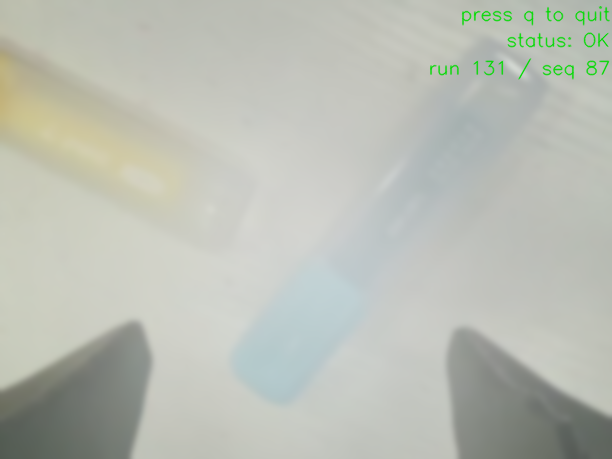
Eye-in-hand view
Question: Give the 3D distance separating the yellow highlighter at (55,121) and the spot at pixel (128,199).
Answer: around 29 millimeters

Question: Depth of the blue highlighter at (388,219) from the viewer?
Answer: around 190 millimeters

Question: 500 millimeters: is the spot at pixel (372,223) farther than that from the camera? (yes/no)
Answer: no

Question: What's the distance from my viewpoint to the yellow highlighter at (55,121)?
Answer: around 201 millimeters

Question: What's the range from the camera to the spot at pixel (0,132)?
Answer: around 206 millimeters

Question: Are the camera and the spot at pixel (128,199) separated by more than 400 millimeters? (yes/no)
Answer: no

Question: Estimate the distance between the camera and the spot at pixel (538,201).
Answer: around 194 millimeters

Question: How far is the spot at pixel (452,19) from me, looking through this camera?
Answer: around 191 millimeters

